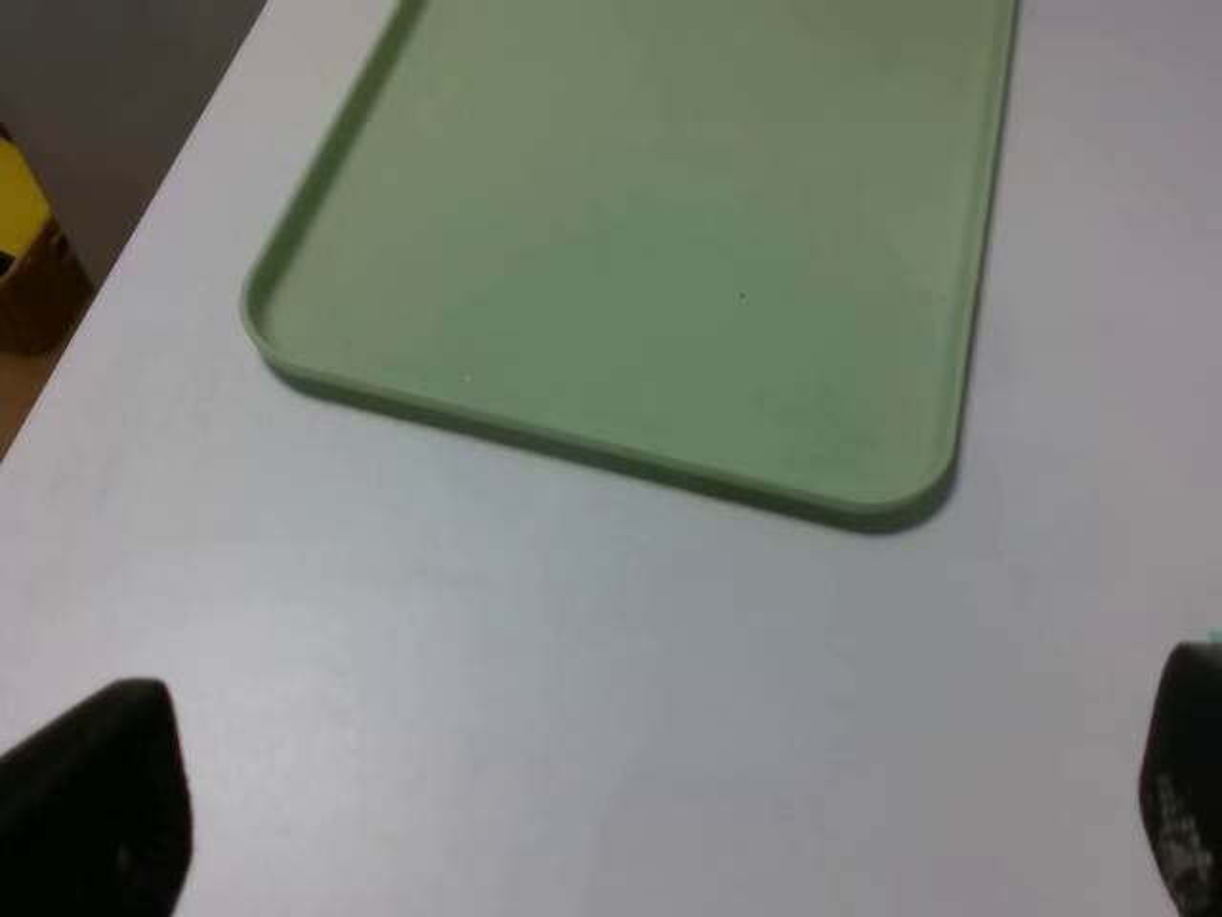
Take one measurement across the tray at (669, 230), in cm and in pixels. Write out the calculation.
Physical size ≈ 27.0 cm
Edges: (307, 177), (980, 270)
Size in pixels = √((980 - 307)² + (270 - 177)²) = 679 px
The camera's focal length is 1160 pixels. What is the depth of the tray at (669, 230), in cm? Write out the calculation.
Distance from the camera = focal length · physical size / size in pixels = 1160 · 27.0 / 679 = 46.1 cm
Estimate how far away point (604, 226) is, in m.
0.47
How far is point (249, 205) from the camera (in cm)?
47.7
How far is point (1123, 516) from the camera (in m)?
0.41
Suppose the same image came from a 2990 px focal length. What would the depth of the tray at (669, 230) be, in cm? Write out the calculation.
Distance from the camera = focal length · physical size / size in pixels = 2990 · 27.0 / 679 = 118.9 cm
